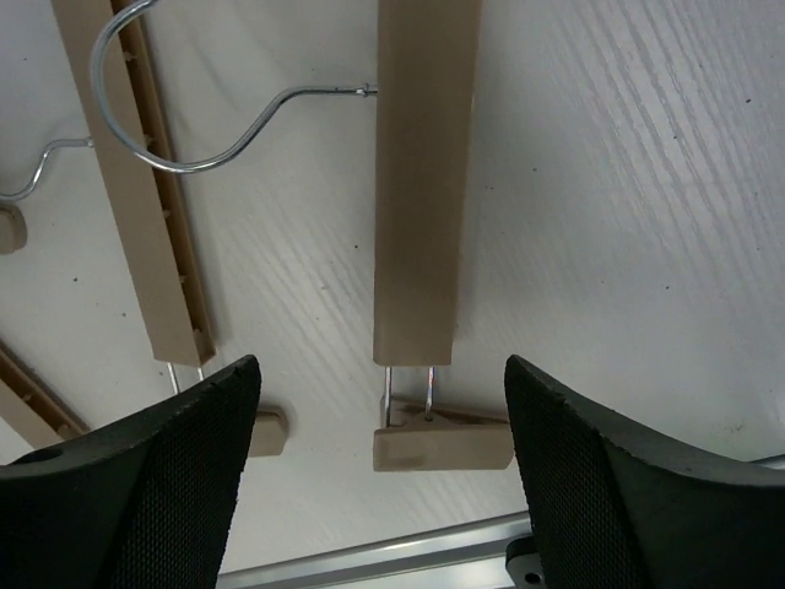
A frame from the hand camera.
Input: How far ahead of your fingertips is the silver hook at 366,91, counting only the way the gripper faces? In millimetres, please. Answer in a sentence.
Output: Moving straight along its axis, the tool tip reaches the level of the silver hook at 366,91 after 75 millimetres.
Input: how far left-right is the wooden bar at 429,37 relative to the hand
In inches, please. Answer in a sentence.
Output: To line the gripper up with the wooden bar at 429,37, it needs to move 0.6 inches to the right.
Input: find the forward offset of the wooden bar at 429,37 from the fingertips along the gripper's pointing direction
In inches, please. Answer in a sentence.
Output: Projected onto the approach axis, the distance from the fingertips to the wooden bar at 429,37 comes to 2.4 inches.
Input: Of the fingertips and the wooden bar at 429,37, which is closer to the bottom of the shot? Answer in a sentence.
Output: The fingertips are nearer the bottom of the shot than the wooden bar at 429,37.
